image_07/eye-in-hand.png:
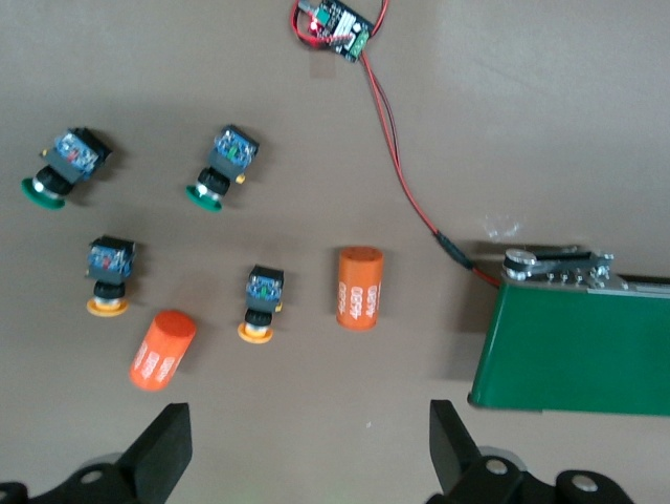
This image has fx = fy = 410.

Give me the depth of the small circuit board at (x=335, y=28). 0.346 m
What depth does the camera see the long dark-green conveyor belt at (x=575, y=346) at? 0.414 m
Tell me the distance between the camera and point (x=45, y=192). 0.374 m
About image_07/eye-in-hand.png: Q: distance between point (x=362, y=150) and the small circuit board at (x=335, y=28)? 0.109 m
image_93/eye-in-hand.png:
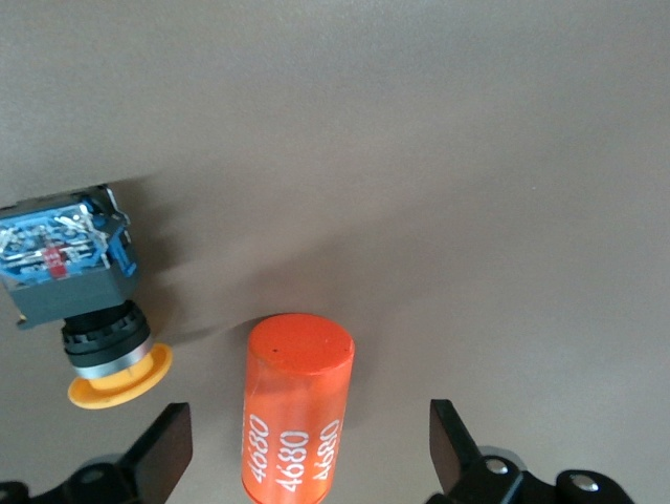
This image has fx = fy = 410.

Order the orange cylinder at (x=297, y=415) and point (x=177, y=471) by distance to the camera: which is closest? Point (x=177, y=471)
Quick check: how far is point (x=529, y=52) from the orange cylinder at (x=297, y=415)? 0.179 m
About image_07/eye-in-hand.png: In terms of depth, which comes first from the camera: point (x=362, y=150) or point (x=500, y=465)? Point (x=500, y=465)
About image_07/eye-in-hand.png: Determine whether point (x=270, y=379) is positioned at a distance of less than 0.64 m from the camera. Yes
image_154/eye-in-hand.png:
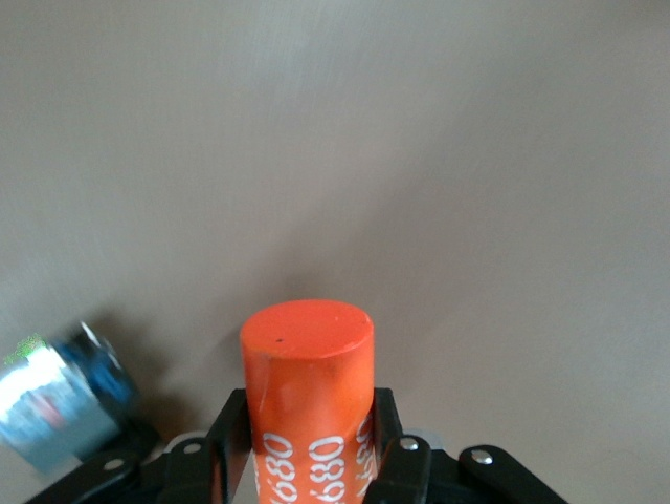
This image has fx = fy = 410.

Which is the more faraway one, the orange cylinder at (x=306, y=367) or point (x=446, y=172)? Point (x=446, y=172)
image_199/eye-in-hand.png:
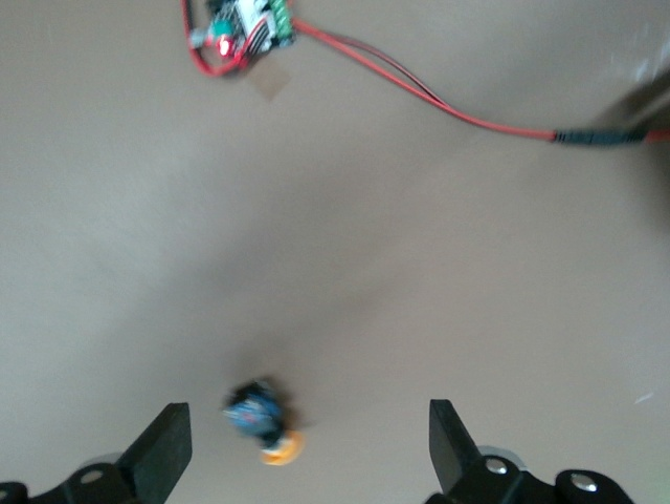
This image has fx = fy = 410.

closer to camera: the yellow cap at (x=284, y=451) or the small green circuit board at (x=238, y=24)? The small green circuit board
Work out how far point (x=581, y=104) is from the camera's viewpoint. 0.271 m
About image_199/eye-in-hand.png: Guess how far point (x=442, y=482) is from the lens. 0.131 m
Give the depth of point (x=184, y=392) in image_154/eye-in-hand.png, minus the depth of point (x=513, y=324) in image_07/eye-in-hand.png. -0.219 m
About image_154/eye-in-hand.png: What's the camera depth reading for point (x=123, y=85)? 0.156 m
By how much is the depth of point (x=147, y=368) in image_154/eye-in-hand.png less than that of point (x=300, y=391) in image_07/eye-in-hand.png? 0.336 m
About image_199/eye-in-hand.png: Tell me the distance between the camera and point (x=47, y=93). 0.277 m
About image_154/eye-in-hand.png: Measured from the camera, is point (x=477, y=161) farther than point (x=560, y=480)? No
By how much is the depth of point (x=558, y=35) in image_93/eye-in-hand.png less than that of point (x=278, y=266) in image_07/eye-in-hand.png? 0.275 m
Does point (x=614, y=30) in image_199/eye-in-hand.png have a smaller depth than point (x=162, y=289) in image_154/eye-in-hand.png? No
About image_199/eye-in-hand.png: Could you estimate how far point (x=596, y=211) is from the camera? 0.302 m
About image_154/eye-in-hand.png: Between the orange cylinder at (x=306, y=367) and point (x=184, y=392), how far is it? 0.094 m
